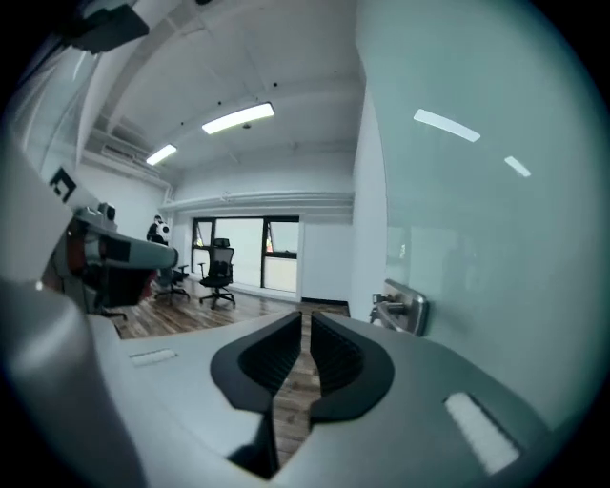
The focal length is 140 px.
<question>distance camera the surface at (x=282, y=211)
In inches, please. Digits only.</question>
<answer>112.8</answer>
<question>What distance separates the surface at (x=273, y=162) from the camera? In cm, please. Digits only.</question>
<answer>281.2</answer>
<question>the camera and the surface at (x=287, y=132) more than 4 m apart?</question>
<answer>no</answer>
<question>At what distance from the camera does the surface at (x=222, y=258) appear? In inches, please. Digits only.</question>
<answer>97.8</answer>
